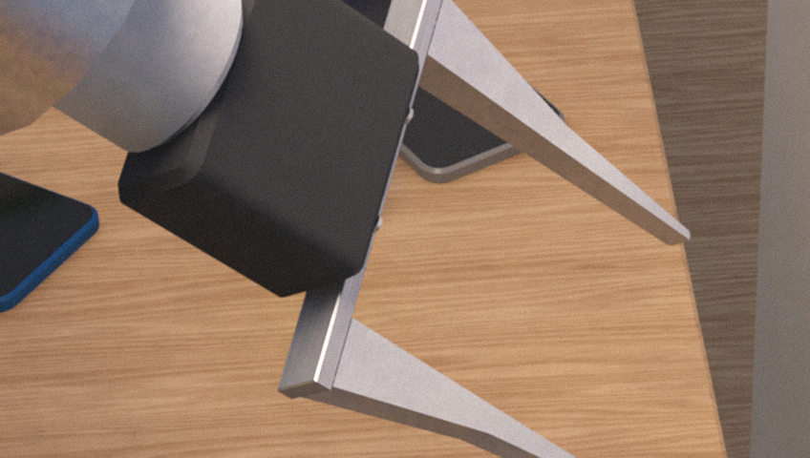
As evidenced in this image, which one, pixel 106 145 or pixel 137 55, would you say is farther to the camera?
pixel 106 145

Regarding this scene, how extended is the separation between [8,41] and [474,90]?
167 mm

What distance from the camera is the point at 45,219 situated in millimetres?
1200

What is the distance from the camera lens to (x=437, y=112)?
49.12 inches

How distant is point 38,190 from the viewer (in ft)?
3.991

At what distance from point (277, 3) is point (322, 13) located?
15 millimetres

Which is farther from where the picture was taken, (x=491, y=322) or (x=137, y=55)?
(x=491, y=322)

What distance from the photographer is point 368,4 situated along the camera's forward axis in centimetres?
131.7

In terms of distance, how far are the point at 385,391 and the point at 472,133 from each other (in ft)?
1.612

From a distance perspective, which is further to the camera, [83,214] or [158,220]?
[83,214]

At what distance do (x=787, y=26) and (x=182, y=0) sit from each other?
1.027 m

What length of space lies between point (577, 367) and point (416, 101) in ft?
0.605

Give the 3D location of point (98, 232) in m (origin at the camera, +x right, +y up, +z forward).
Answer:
(-0.131, -0.001, 1.205)

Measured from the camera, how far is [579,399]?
1.107 metres

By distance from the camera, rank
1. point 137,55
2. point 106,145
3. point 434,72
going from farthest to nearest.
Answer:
point 106,145 > point 434,72 > point 137,55

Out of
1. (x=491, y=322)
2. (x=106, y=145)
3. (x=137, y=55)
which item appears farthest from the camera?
(x=106, y=145)

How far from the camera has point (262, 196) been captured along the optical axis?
2.372ft

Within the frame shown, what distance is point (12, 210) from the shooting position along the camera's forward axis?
1.206 meters

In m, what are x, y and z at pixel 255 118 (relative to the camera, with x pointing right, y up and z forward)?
(-0.038, 0.028, 0.726)

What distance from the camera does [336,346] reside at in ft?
2.436

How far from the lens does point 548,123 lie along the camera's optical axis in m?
0.812

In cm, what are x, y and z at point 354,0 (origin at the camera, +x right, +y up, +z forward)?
(-2.3, 10.7, 132.0)

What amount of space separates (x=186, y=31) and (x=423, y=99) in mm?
550
